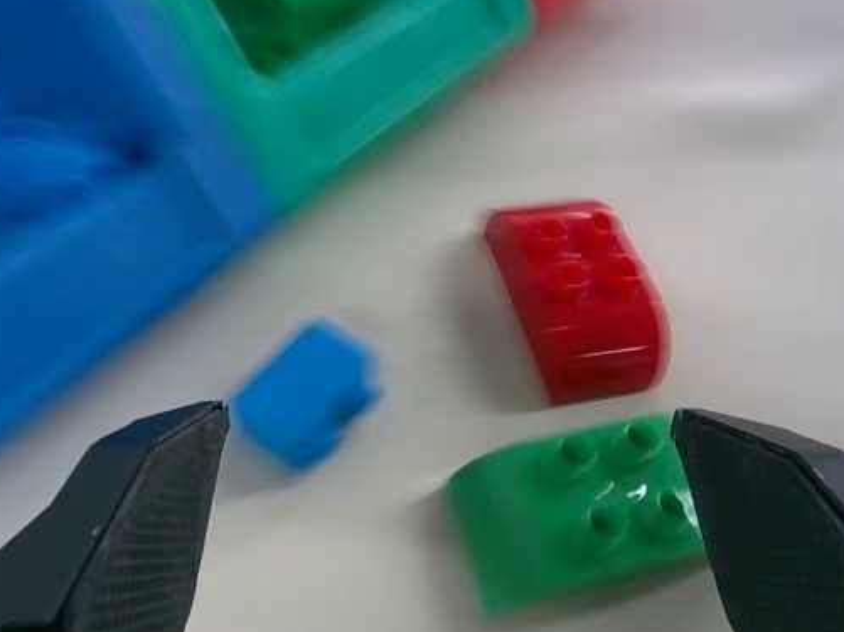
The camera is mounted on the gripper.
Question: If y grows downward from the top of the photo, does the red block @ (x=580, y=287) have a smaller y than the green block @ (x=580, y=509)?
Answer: Yes.

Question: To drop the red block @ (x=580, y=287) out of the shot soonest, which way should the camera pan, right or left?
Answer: Left.

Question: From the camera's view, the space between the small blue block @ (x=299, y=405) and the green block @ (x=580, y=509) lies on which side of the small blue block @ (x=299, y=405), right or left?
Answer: Right.

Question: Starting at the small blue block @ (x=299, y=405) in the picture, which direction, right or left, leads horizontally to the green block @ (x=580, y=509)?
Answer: Right.

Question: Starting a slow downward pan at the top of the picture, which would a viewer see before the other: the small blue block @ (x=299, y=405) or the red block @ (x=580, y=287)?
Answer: The red block.

